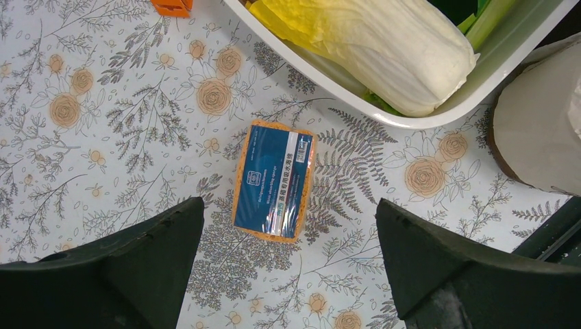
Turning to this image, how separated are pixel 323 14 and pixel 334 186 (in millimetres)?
163

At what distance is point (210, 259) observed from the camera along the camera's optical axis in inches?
12.88

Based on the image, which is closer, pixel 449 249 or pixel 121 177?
pixel 449 249

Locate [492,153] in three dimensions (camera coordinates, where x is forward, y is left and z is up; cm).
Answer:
(29.0, -19.9, 1.4)

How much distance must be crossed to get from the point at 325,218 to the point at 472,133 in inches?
6.69

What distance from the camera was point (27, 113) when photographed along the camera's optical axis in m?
0.347

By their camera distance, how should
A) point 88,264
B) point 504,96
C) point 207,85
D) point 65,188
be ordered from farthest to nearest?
point 65,188, point 207,85, point 504,96, point 88,264

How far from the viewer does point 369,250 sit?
30.7 cm

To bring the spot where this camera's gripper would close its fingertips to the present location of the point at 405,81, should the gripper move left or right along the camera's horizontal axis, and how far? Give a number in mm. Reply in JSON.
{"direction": "right", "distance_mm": 85}

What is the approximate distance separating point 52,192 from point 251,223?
255 mm

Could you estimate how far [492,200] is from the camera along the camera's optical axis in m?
0.292

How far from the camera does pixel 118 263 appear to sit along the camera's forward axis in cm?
7.7

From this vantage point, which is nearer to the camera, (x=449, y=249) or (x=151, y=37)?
(x=449, y=249)

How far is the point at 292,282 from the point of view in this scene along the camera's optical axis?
31.8 cm

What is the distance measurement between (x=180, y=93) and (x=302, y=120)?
5.47 inches

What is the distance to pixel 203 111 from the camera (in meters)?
0.323

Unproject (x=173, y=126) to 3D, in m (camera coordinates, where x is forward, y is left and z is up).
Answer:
(0.327, 0.132, 0.046)

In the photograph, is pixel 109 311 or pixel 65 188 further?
pixel 65 188

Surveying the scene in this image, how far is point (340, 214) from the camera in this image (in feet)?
1.015

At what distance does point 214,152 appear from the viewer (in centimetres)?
32.3

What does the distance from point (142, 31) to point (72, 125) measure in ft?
0.452

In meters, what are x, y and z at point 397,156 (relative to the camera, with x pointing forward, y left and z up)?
(0.301, -0.108, 0.011)

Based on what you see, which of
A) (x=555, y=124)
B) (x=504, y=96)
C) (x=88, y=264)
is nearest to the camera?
(x=88, y=264)

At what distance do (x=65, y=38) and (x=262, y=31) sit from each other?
0.871 ft

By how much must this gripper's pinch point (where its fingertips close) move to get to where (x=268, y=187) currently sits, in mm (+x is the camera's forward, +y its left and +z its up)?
(133, 20, 0)

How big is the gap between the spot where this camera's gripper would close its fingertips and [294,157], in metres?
0.132

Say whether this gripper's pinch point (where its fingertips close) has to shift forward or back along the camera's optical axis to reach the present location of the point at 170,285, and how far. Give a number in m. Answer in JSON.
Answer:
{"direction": "back", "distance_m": 0.039}
